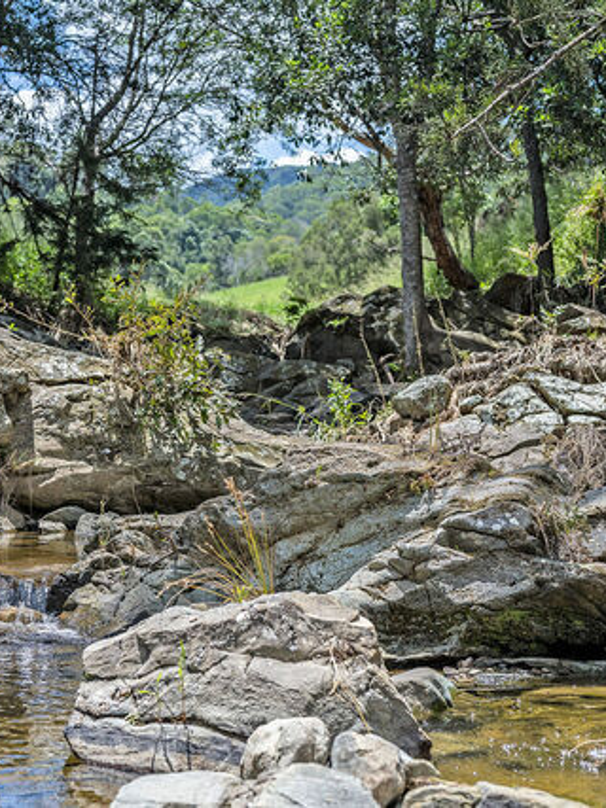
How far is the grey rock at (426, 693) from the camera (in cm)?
494.1
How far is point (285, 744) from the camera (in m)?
3.668
